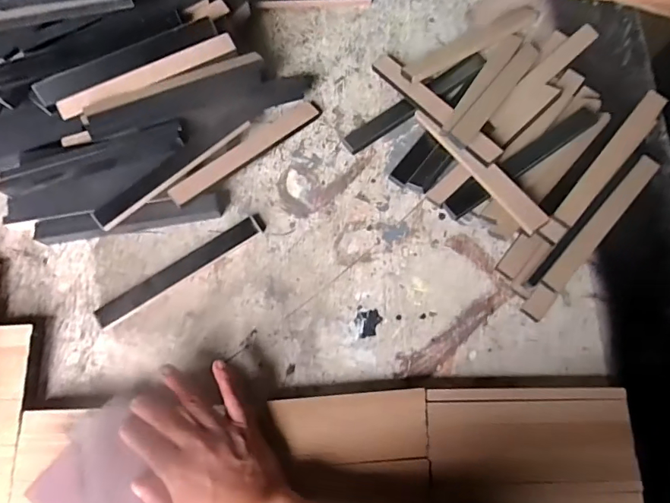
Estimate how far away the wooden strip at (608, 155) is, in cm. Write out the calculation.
Edges: (661, 96), (561, 222)
True size ≈ 15.8 cm
Size in pixels = √((661 − 561)² + (222 − 96)²) = 161 px
Focal length ≈ 460 px
Distance from the camera = focal length × true size / size in pixels = 460 × 15.8 / 161 = 45.1 cm
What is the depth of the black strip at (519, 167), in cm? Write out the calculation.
Edges: (447, 210), (601, 115)
True size ≈ 17.5 cm
Size in pixels = √((601 − 447)² + (210 − 115)²) = 181 px
Distance from the camera = focal length × true size / size in pixels = 460 × 17.5 / 181 = 44.5 cm
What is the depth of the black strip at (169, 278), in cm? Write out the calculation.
Edges: (98, 321), (261, 218)
True size ≈ 18.8 cm
Size in pixels = √((261 − 98)² + (321 − 218)²) = 193 px
Distance from the camera = focal length × true size / size in pixels = 460 × 18.8 / 193 = 44.8 cm
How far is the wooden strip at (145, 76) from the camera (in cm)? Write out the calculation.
Edges: (58, 112), (232, 40)
True size ≈ 17.9 cm
Size in pixels = √((232 − 58)² + (112 − 40)²) = 188 px
Distance from the camera = focal length × true size / size in pixels = 460 × 17.9 / 188 = 43.8 cm
